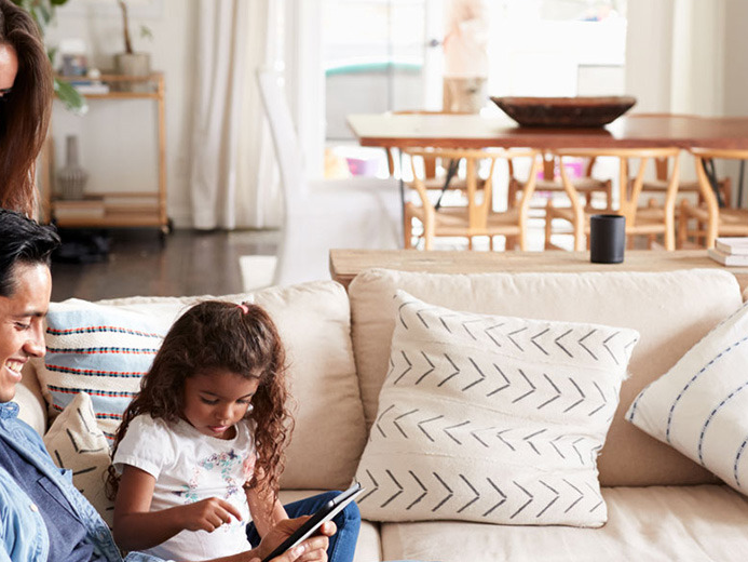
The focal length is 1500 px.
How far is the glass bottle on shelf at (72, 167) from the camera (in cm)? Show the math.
Endpoints: (71, 134), (71, 200)
True span ~ 32.7 cm
Apparent span = 200 - 134 = 66 px
Depth = focal length * true span / apparent span = 1500 * 32.7 / 66 = 743.2 cm
